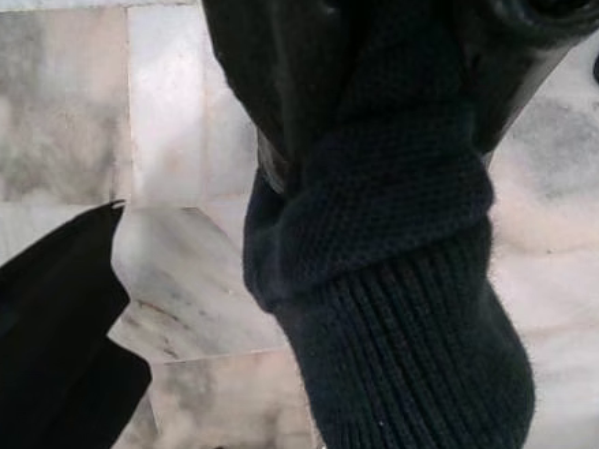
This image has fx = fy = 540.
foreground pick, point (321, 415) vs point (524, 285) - point (321, 415)
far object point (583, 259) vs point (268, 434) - point (268, 434)
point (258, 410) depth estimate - 98.6 cm
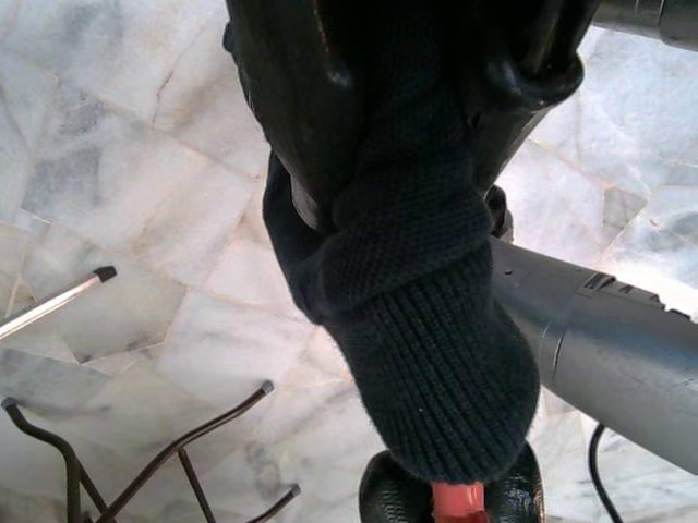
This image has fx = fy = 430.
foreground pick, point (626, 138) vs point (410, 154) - point (410, 154)
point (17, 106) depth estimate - 67.7 cm
